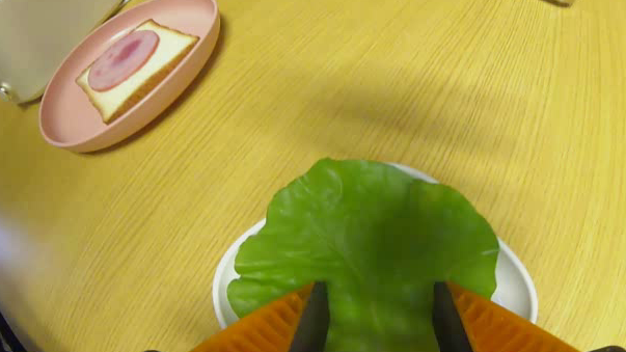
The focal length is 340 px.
> Guess how far the point at [324, 57] is from the lens. Measure in m.
0.25
> Out of the white tray at [517, 280] and the point at [127, 162], which is closer in?
white tray at [517, 280]
> In the actual world, the white tray at [517, 280] is how far from the point at [496, 89] (m)?
0.15
> Is the point at [155, 301] less than 0.098 metres from the camera? (yes/no)
No
> Checking: how far is the round wooden table at [460, 81] from the large green lettuce leaf at [366, 237] (m)?
0.15
